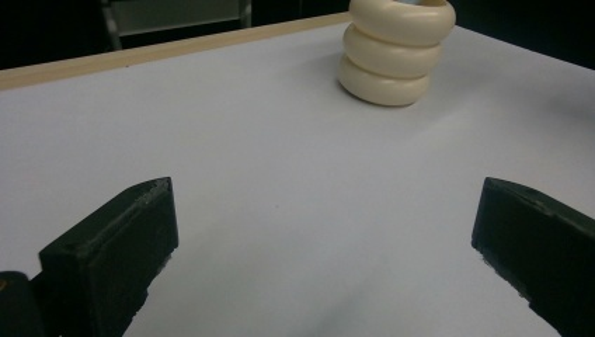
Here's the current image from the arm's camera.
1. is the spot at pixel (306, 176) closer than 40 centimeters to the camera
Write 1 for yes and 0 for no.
1
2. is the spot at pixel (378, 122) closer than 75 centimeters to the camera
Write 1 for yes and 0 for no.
1
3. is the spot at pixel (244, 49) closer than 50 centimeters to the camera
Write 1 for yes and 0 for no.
1
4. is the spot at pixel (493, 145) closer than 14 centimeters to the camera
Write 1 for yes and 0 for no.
0
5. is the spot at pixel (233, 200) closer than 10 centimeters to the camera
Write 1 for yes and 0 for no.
0
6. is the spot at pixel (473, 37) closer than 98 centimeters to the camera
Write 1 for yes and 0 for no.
1
